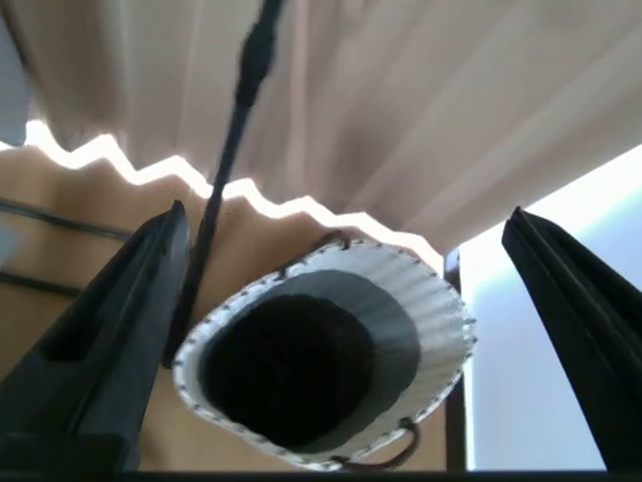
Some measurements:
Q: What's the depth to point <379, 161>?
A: 105.4 cm.
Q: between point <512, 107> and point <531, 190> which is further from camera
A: Point <531, 190>.
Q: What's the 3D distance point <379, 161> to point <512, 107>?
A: 31.8 cm.
